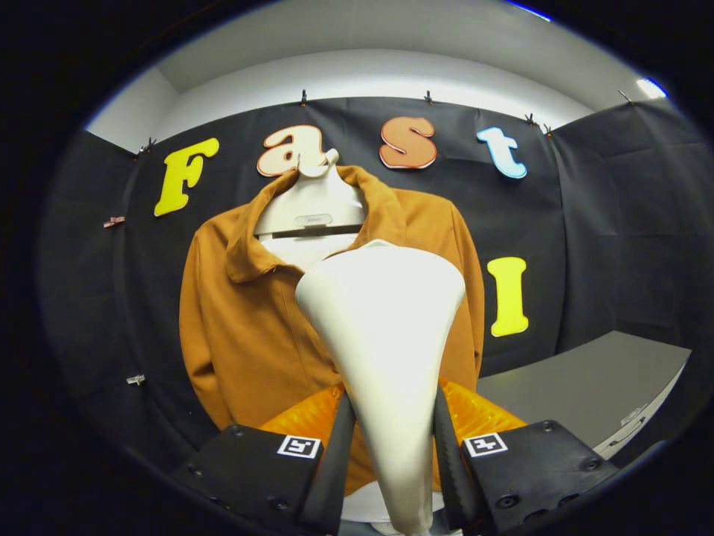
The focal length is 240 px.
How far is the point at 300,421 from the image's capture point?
87 mm

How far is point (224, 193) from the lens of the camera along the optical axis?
0.716 m

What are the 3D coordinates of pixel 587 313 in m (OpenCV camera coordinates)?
(0.961, 0.211, 0.664)

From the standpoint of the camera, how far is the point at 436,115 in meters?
0.738

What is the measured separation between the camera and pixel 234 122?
68.8cm

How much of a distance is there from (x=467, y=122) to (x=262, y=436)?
3.643 feet

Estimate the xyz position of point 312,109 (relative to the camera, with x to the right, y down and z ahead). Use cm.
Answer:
(-20.0, -69.1, 73.6)

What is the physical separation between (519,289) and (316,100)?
1.142m

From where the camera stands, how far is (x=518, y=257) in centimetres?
74.5

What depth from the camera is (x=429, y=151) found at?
28.90 inches

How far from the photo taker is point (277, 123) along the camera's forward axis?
0.713m

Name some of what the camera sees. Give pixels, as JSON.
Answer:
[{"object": "white hanger", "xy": [312, 205]}, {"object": "white garment steamer", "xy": [385, 327]}, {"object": "brown collared jacket", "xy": [247, 313]}, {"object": "grey table", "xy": [585, 387]}]

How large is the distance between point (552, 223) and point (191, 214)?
4.595ft

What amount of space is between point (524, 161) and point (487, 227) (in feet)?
1.456

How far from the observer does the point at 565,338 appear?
0.738m
